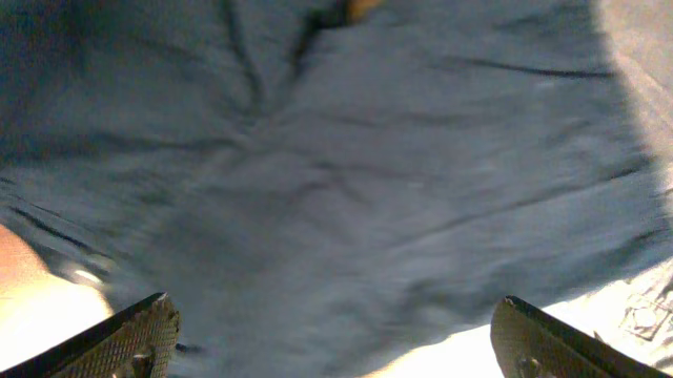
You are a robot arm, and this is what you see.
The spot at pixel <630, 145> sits 28 centimetres from the camera.
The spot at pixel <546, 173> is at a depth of 31 centimetres.
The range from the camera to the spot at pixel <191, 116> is 30 centimetres.
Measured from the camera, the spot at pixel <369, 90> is 30 centimetres away.
